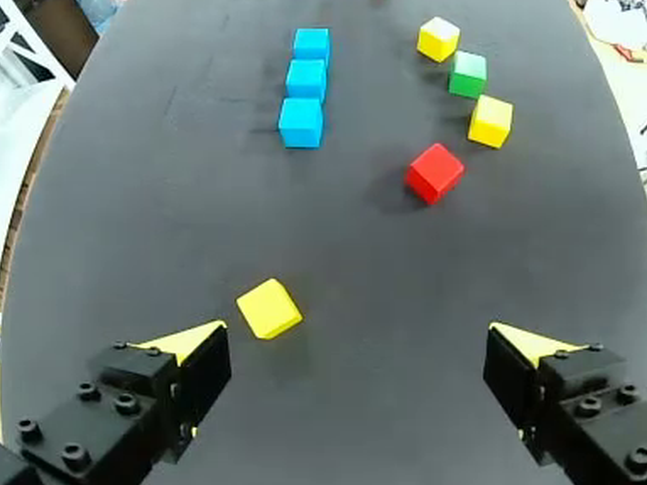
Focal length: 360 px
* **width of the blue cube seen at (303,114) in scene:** 0.034 metres
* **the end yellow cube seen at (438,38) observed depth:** 0.314 metres
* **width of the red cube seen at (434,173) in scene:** 0.040 metres
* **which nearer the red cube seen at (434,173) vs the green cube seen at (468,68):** The red cube
